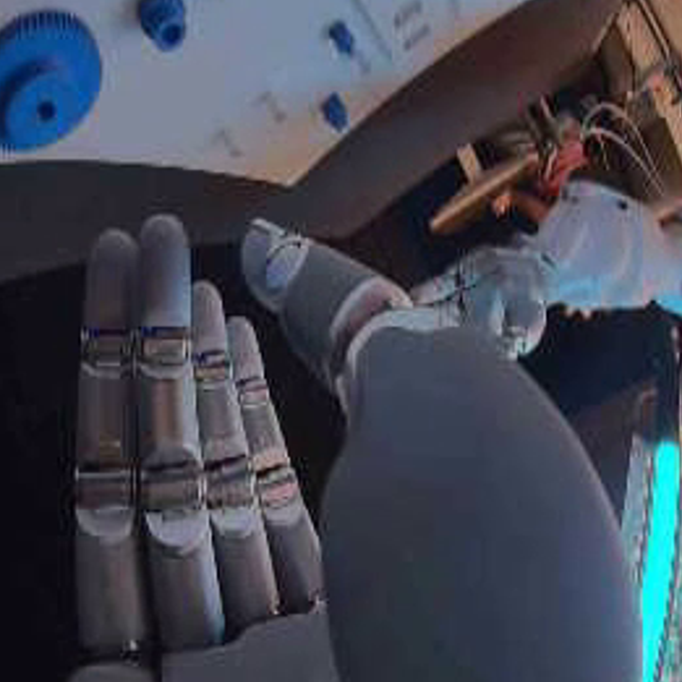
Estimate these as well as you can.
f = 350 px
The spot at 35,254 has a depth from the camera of 8.1 in.
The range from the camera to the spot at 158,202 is 11.0 in.
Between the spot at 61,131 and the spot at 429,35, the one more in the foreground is the spot at 61,131.
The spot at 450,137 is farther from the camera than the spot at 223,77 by 14.9 in.
